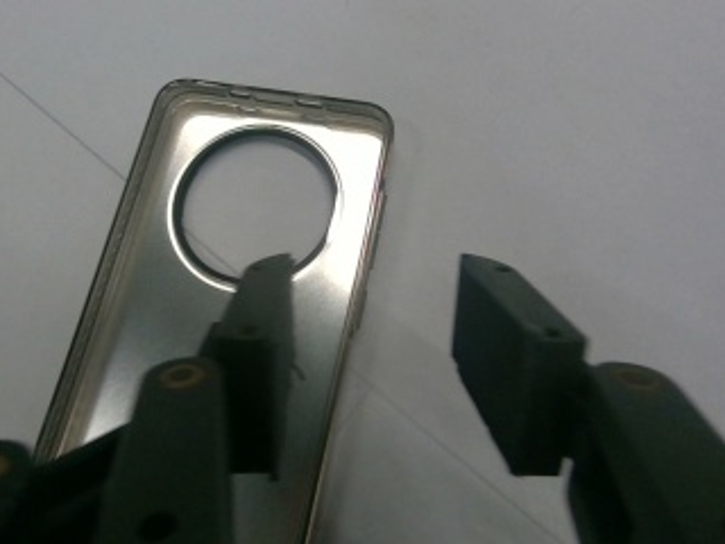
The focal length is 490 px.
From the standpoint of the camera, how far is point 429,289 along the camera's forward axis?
0.148 m

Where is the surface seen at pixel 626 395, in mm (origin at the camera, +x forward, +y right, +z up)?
(68, 35, -16)

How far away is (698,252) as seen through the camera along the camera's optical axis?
0.488 feet

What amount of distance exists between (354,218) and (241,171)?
4.2 centimetres

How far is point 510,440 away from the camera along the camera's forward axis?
0.260 ft

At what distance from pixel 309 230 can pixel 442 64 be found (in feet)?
0.244

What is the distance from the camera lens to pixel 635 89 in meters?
0.165

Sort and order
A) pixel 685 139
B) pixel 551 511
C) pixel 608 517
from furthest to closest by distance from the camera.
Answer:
pixel 685 139, pixel 551 511, pixel 608 517

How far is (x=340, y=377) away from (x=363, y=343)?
1.2 centimetres

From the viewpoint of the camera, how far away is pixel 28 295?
15.2 centimetres

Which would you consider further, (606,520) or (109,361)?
(109,361)

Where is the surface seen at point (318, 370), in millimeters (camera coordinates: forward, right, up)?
(142, -13, -28)

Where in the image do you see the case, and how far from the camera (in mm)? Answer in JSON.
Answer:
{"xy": [132, 329], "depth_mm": 148}

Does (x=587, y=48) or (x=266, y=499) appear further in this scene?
(x=587, y=48)

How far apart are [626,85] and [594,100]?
0.012 meters

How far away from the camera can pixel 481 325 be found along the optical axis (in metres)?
0.091

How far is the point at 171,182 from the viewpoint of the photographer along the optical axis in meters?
0.161

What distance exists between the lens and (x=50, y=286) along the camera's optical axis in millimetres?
152
